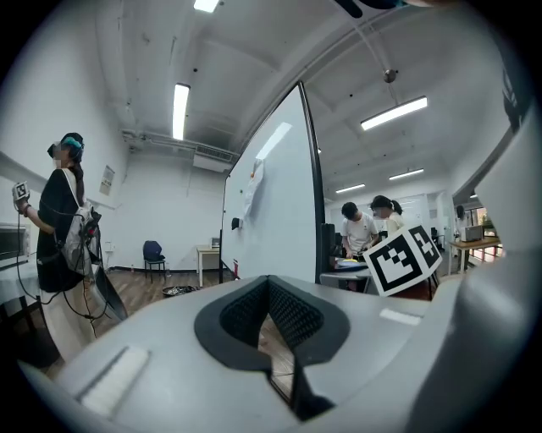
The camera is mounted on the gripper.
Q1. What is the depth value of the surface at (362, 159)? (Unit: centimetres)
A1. 358.4 centimetres

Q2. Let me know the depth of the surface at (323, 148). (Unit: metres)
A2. 3.313 metres

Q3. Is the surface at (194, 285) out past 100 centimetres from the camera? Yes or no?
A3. Yes

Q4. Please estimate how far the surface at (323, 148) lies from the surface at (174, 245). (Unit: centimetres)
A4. 478.3 centimetres

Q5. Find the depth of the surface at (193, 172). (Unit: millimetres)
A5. 3052 millimetres

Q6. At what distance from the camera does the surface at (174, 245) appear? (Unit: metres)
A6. 2.637 metres

